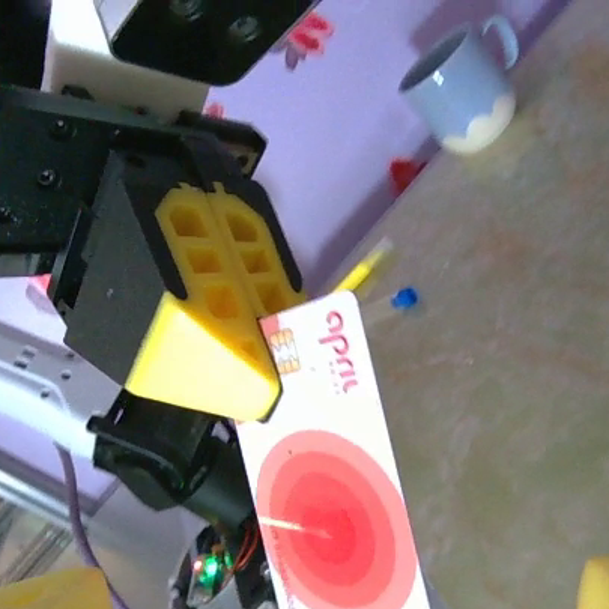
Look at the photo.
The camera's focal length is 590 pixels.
If I tell someone to run a cable straight from the camera to one object, which needs less cable, the blue-and-white cup or the card at (321, 465)?
the card
Which of the card at (321, 465) or the blue-and-white cup does not have the other one to its left, from the camera's view?
the card
An instruction says 'move ___ from the card at (321, 465) to reach the blue-and-white cup' in the camera's view. Which word would make it wrong, left or right?
left
